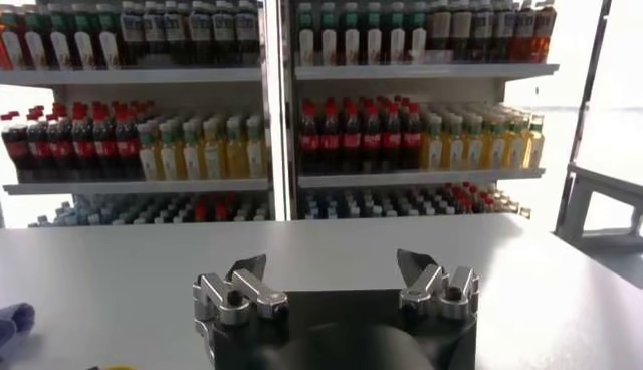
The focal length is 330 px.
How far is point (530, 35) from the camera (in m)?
1.094
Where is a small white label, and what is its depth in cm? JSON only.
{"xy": [329, 36], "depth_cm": 106.5}
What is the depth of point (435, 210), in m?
1.251
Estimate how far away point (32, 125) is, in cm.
109.1
